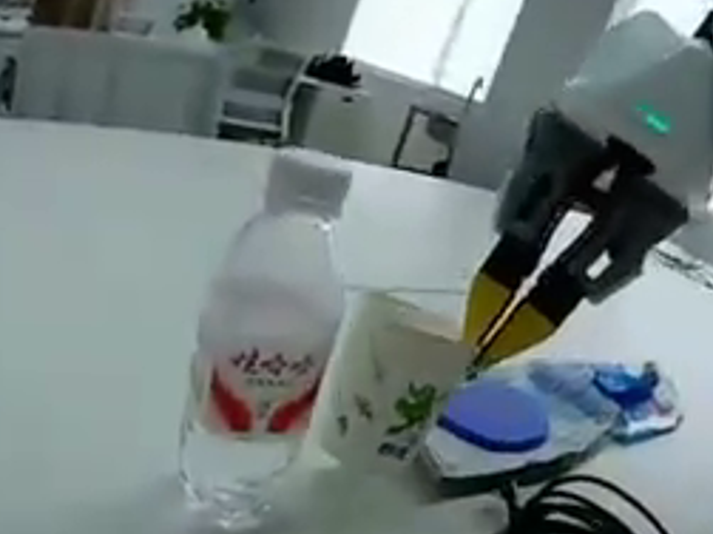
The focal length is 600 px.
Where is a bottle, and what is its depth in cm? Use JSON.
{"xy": [274, 311], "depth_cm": 22.2}
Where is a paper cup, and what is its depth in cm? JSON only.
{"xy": [399, 362], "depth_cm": 28.0}
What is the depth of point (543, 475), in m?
0.416
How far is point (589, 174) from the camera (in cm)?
26.4
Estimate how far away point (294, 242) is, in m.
0.219
